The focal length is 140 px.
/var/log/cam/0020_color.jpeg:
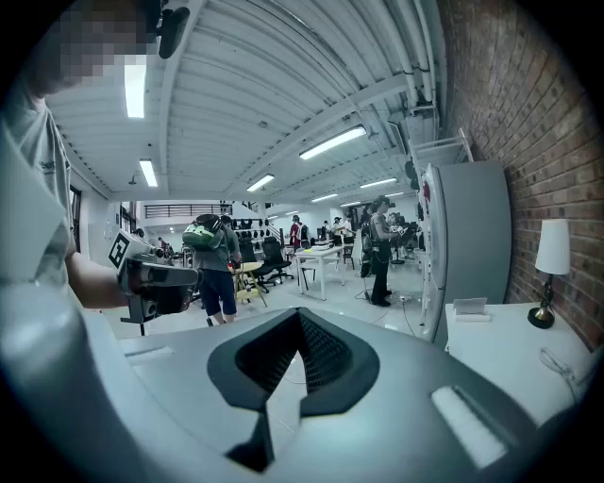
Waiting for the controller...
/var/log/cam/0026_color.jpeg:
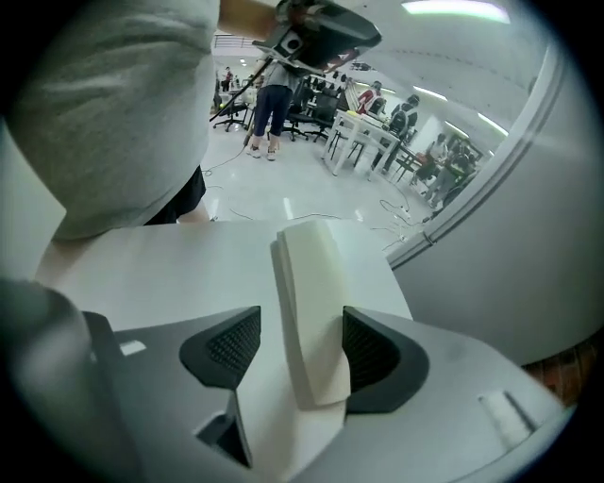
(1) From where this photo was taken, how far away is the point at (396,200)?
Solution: 205 cm.
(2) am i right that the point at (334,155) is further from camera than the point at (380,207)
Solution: Yes.
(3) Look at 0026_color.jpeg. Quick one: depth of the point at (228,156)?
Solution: 157 cm.
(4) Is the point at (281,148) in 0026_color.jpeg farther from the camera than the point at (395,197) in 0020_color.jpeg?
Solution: No.
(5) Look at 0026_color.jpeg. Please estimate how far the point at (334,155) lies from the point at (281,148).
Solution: 99 cm.
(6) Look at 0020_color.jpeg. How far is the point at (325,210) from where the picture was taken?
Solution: 488 cm.
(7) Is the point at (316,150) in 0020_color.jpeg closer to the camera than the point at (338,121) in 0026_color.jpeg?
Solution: No.
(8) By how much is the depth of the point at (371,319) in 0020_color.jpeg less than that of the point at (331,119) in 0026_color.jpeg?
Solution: 94 cm.
